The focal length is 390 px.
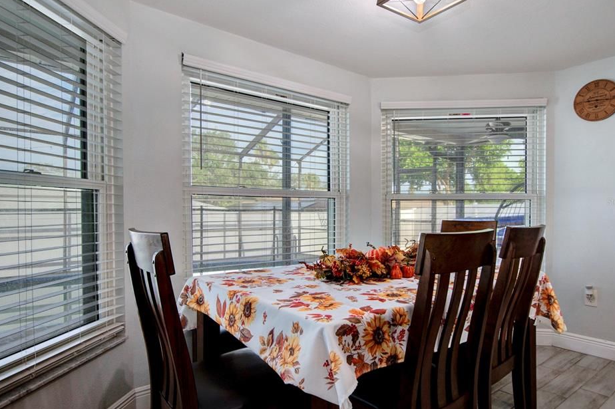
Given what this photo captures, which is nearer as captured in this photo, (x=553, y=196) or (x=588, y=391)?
(x=588, y=391)

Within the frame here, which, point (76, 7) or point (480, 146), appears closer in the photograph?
point (76, 7)

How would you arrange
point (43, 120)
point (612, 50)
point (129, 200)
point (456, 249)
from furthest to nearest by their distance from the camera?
1. point (612, 50)
2. point (129, 200)
3. point (43, 120)
4. point (456, 249)

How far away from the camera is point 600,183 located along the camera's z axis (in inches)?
117

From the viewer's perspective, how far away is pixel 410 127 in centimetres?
342

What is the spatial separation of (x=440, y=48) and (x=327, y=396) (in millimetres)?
2487

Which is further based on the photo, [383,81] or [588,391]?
[383,81]

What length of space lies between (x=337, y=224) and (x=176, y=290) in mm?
1395

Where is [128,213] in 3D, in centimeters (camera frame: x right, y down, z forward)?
(-96, 5, 205)

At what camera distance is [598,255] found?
2994 mm

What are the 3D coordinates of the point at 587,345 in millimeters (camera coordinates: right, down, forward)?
(2163, 1090, 3018)

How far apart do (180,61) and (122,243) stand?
44.0 inches

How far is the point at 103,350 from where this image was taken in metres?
1.84

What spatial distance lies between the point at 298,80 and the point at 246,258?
1376 mm

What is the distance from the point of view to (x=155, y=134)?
2192 mm

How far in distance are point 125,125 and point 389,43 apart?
1.79 m

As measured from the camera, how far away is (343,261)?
6.15 ft

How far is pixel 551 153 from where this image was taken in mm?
3238

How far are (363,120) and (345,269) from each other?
6.05 ft

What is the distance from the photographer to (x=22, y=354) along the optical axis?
1465mm

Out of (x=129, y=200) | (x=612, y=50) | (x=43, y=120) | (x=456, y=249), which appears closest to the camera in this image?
(x=456, y=249)

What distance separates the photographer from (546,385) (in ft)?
8.06

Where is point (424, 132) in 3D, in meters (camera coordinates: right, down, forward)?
(1.03, -0.63, 3.39)
